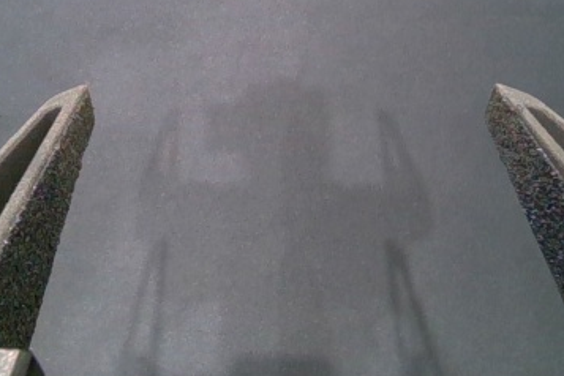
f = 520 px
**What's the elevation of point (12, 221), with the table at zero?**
About 0.148 m.

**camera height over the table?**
About 0.230 m.

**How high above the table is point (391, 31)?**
About 0.000 m.

